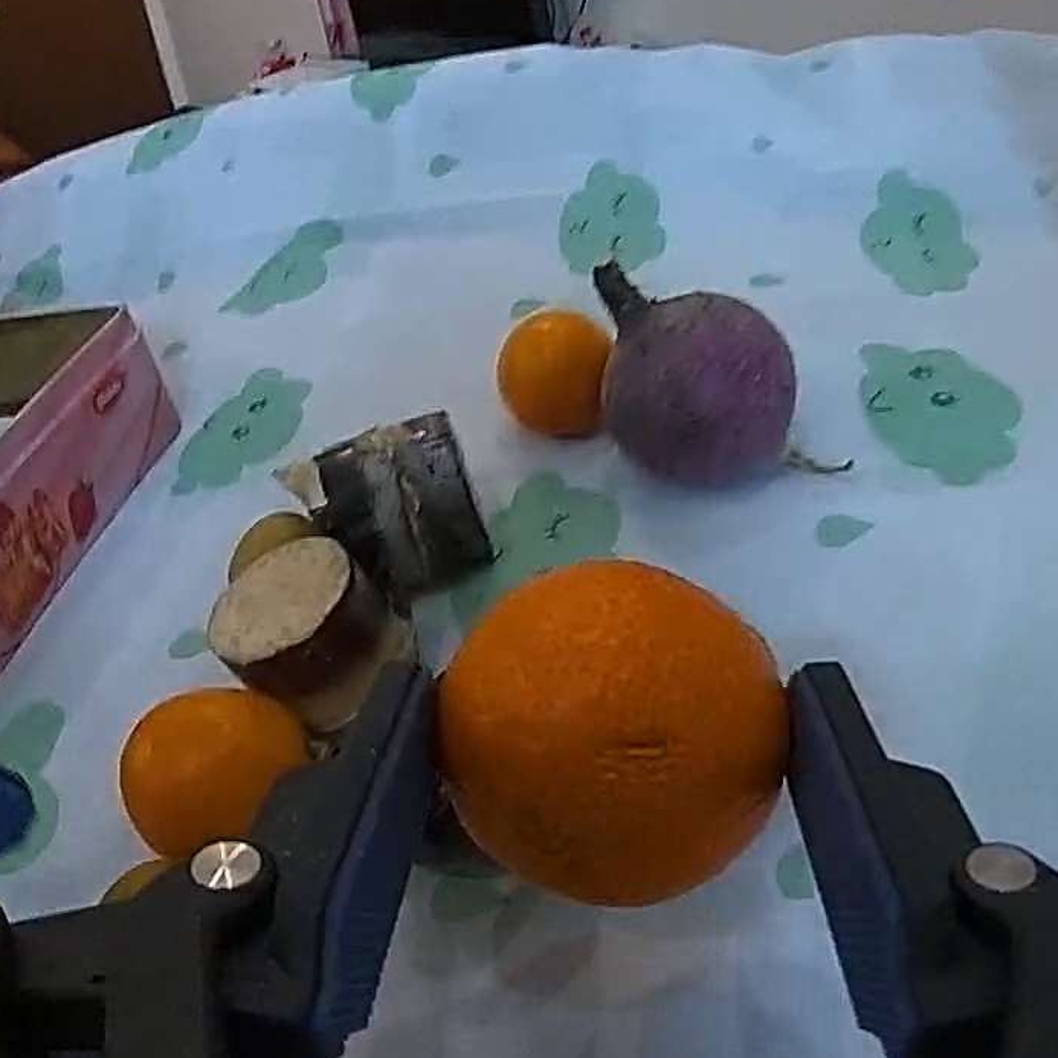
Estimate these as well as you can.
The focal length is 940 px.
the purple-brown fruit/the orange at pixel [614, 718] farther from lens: the purple-brown fruit
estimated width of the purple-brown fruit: 4.6 cm
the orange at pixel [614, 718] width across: 4.3 cm
